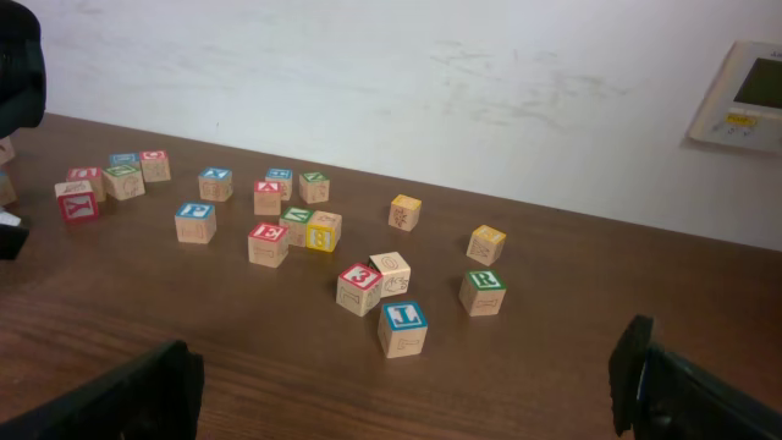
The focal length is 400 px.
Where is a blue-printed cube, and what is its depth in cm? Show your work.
Position in the image: (193, 219)
Opposite edges: (195, 203), (195, 242)
Size in pixels = 242 − 203 = 39 px
Physical size ≈ 4.1 cm
Distance from the camera = focal length × physical size / size in pixels = 400 × 4.1 / 39 = 42.1 cm
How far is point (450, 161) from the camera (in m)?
0.61
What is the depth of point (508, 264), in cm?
46.1
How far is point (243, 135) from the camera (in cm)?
63.9
